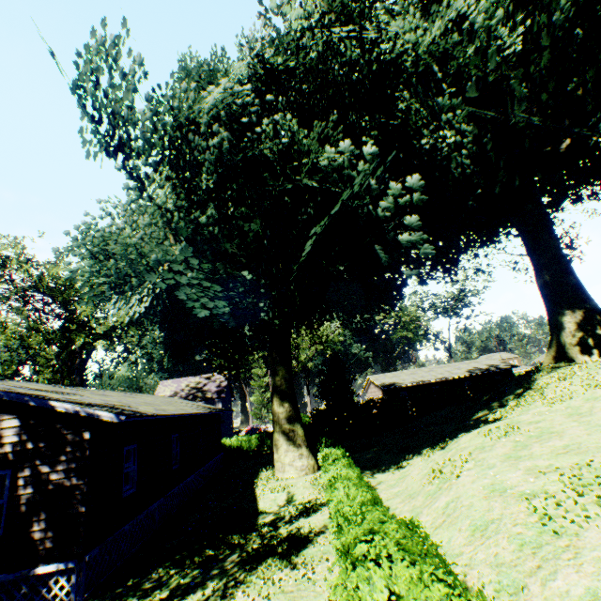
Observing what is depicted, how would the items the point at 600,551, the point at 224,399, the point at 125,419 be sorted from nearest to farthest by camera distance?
the point at 600,551, the point at 125,419, the point at 224,399

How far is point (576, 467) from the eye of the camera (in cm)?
746

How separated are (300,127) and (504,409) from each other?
1603cm

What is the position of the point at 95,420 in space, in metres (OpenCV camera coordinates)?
(-6.25, 3.65, 9.16)

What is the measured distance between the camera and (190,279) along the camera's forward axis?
14453 mm

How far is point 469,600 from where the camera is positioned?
3.16 meters

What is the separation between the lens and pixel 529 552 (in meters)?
5.43

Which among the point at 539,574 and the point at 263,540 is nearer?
the point at 539,574

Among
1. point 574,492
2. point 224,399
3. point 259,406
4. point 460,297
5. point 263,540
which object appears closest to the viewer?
point 574,492

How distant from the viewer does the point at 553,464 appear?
792 centimetres

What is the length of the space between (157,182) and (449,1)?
19169 millimetres

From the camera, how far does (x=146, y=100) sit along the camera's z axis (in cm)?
848

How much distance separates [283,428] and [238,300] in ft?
27.5

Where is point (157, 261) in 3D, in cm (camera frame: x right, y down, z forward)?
(-713, -194, 1496)

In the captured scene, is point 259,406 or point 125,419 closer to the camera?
point 125,419

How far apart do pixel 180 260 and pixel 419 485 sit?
46.6ft

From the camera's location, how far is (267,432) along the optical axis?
31.8 meters

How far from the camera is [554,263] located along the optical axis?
1706 centimetres

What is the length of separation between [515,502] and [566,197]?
30.4 meters

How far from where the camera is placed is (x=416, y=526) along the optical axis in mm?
4418

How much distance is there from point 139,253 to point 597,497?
701 inches

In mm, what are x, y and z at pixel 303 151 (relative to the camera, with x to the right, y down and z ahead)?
(116, -5239, 10578)

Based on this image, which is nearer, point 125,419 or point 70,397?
point 125,419
